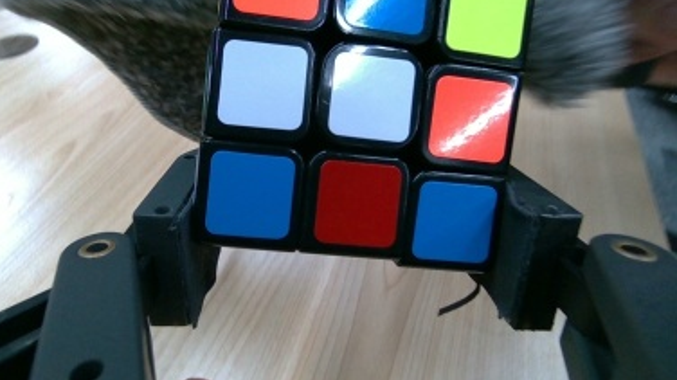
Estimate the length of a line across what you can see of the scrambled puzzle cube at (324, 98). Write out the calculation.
True size ~ 6.2 cm
Edges: (207, 86), (513, 119)
Size in the image = sqrt((513 - 207)**2 + (119 - 86)**2) = 308 px
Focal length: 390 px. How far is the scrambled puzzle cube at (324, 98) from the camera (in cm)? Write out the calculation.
Depth = focal length * true size / size in the image = 390 * 6.2 / 308 = 7.9 cm
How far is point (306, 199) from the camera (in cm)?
7.9
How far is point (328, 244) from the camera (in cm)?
8.0
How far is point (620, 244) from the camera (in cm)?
6.8
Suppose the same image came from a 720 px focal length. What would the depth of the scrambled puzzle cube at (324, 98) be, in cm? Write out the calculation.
Depth = focal length * true size / size in the image = 720 * 6.2 / 308 = 14.5 cm
